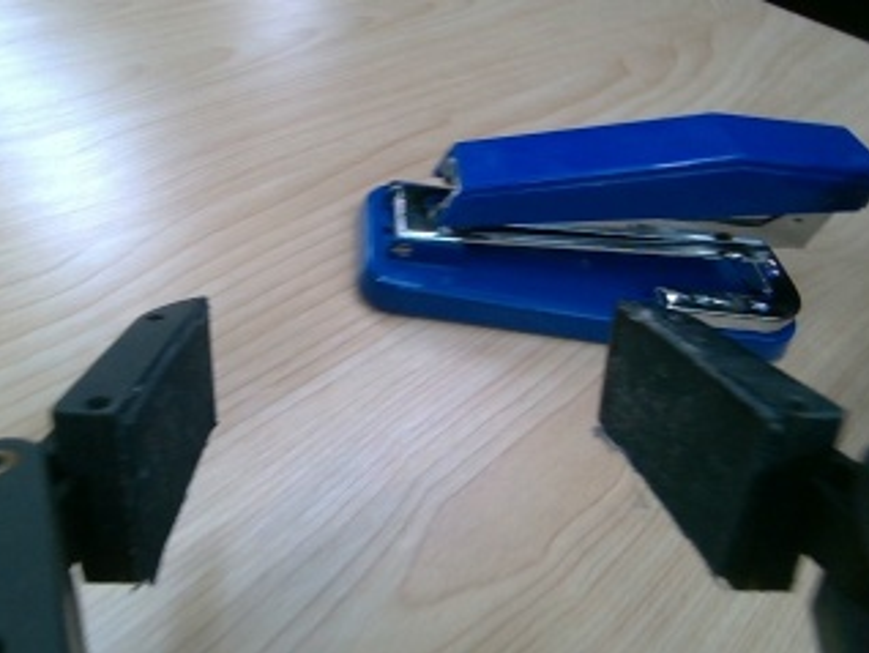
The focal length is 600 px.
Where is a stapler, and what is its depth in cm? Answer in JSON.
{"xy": [602, 217], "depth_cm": 15.7}
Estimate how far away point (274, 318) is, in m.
0.166
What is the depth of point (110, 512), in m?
0.066
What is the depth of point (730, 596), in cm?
13.0
